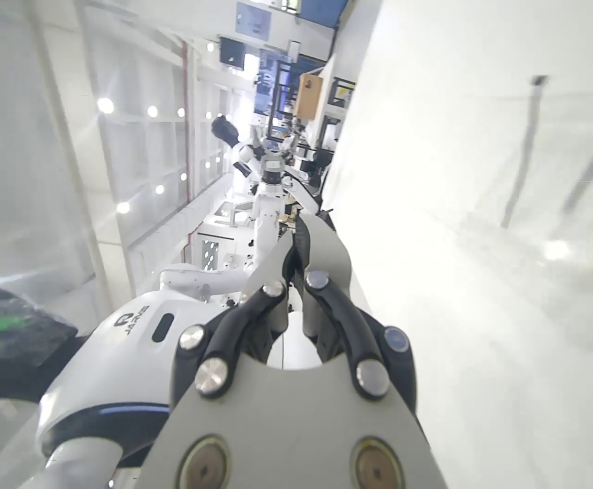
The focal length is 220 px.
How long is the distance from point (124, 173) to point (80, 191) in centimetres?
69.9

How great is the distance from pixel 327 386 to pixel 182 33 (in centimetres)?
618.1

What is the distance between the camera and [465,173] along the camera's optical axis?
211 mm

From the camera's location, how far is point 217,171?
235.53 inches

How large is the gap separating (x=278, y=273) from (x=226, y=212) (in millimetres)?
6229

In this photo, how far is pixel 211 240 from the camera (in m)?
5.731

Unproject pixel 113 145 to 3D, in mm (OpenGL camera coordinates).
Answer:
(-3061, 1452, -3369)

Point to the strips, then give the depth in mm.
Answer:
[523,153], 163 mm

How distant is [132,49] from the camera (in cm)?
337.1

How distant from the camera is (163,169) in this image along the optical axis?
176.09 inches

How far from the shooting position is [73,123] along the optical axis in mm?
2831

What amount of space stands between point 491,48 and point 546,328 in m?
0.257

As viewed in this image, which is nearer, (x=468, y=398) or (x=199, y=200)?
(x=468, y=398)

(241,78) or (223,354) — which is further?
(241,78)

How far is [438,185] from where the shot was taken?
0.243 metres

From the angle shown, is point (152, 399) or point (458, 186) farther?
point (152, 399)

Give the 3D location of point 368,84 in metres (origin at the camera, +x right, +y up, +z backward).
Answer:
(0.176, 0.385, -0.538)

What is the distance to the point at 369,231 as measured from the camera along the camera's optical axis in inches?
15.17
